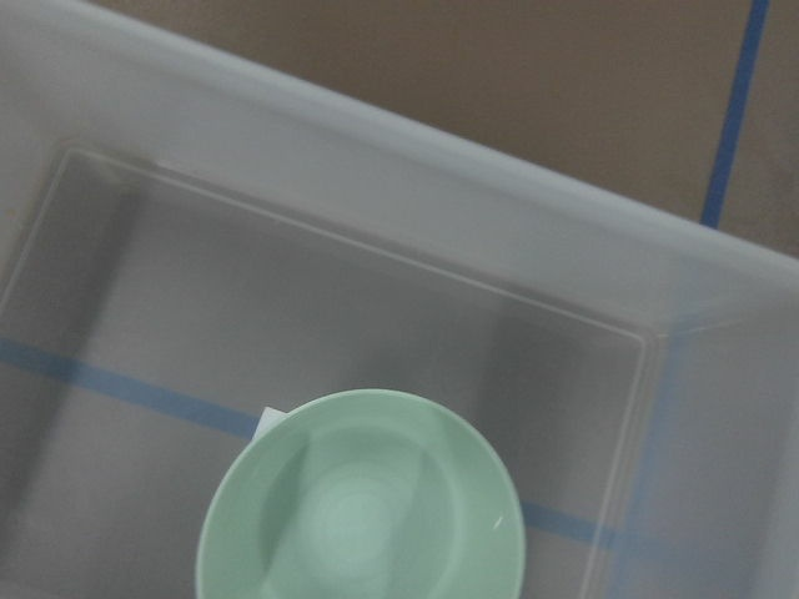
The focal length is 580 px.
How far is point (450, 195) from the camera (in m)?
0.211
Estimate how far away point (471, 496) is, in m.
0.249
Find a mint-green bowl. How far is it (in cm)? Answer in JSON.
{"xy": [372, 496], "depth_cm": 25.9}
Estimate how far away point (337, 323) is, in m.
0.268
